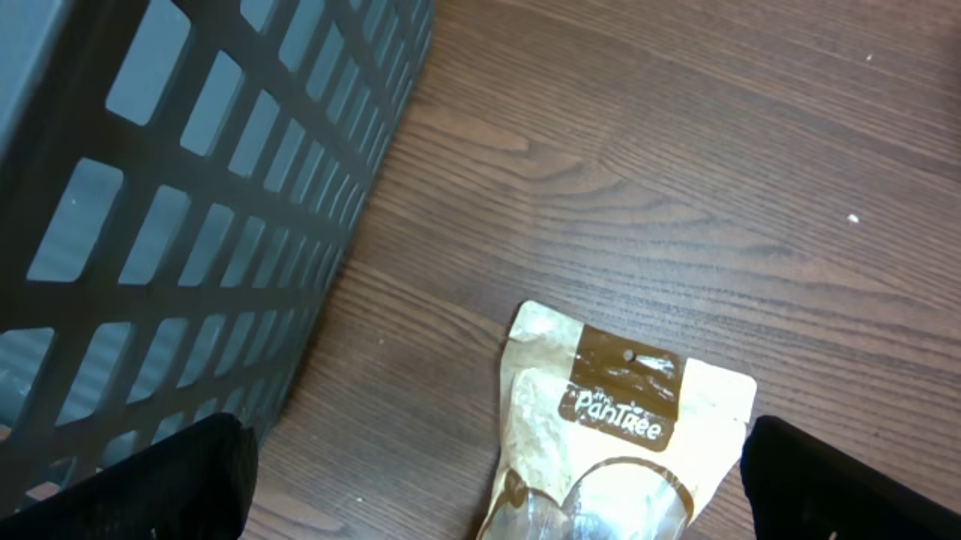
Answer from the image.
**Question:** If you kept only the pixel columns with index above width / 2, would the snack pouch still be visible?
**Answer:** yes

**Question:** Should an alarm that triggers when the snack pouch is left of the gripper in the camera view stay silent?
**Answer:** yes

**Question:** Of the left or right border of the picture, which does the dark grey slatted basket at (201, 111) sit nearer to?
**Answer:** left

